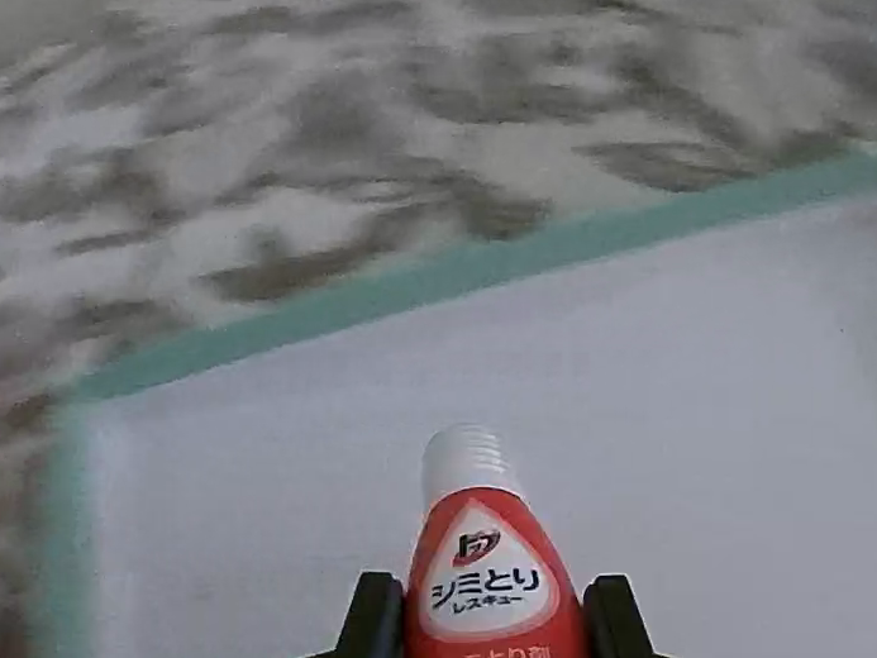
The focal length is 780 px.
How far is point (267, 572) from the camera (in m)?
0.200
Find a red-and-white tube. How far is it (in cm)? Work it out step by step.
Position in the image: (494, 615)
Opposite edges: (405, 627), (578, 603)
Size in pixels = √((578 − 405)² + (627 − 603)²) = 175 px
Physical size ≈ 2.5 cm
Distance from the camera = focal length × physical size / size in pixels = 780 × 2.5 / 175 = 11.1 cm
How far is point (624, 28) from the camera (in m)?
0.290
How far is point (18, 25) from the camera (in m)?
0.429
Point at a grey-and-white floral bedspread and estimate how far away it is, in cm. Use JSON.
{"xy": [339, 101], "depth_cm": 29.3}
